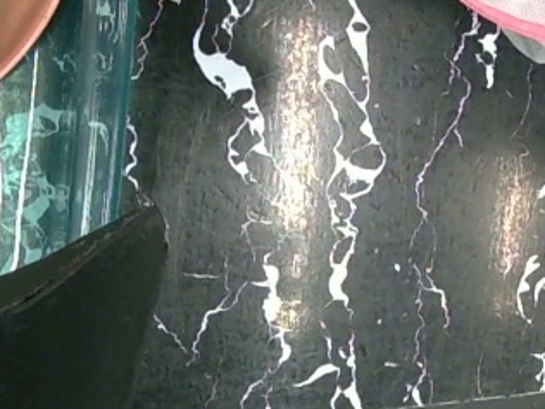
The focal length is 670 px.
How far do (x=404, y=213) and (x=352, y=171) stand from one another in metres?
0.035

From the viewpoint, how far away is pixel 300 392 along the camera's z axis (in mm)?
350

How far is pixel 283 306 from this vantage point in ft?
1.095

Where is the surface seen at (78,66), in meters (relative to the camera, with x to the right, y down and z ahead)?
(-0.078, -0.057, 0.283)

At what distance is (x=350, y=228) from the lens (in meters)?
0.327

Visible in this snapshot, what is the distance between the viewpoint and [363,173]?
31.9 cm

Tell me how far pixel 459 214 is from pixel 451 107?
0.056 meters

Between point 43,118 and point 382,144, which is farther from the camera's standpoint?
point 382,144

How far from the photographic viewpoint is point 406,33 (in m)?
0.302

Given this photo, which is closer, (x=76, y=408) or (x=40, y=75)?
(x=76, y=408)

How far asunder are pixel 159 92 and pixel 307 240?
9.7cm

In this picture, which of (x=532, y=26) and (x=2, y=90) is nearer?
(x=532, y=26)

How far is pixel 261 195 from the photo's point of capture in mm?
315

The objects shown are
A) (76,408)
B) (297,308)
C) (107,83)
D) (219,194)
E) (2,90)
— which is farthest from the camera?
(297,308)

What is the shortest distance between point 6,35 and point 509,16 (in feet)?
0.613

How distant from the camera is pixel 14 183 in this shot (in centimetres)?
29.5

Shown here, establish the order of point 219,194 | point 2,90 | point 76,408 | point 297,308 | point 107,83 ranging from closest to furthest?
point 76,408, point 107,83, point 2,90, point 219,194, point 297,308

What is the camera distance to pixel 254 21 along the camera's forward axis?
0.290 m

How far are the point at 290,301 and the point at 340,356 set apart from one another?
42 mm

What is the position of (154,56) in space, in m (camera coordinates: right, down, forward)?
(-0.049, -0.063, 0.289)

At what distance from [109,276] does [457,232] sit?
0.246 meters

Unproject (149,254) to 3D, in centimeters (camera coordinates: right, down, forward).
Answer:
(-2.5, 1.0, 14.4)

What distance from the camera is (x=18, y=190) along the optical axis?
0.973 feet
